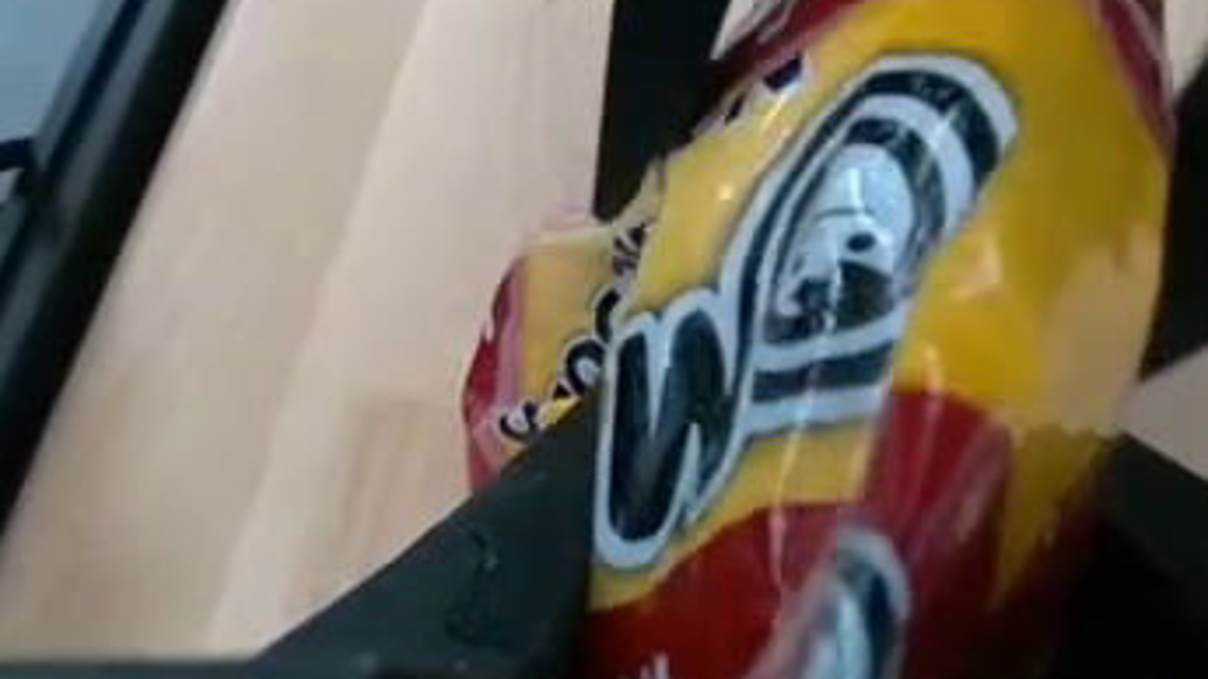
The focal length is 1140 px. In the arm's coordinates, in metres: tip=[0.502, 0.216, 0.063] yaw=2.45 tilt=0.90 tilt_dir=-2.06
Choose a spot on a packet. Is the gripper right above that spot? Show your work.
Packet: at (880, 313)
Where the gripper would land: (777, 433)
Gap right in the image: about 0.013 m
Gap up in the image: about -0.009 m, after correcting for the viewing angle (in raw pixels, the point is above the landing spot)
Image right, in the arm's axes = (cos(yaw), sin(yaw)) = (cos(2.45), sin(2.45)) = (-0.770, 0.638)
Image up, in the arm's axes = (-sin(yaw), cos(yaw)) = (-0.638, -0.770)
Move = gap right * image right + gap up * image up = 0.013 * (-0.770, 0.638) + (-0.009) * (-0.638, -0.770) = (-0.004, 0.015) m
New position = tip + move = (0.502, 0.216) + (-0.004, 0.015) = (0.498, 0.231) m
Length of the move = sqrt((-0.004)^2 + 0.015^2) = 0.016 m
Lined up (within 0.02 m)? 0.016 < 0.02, so yes
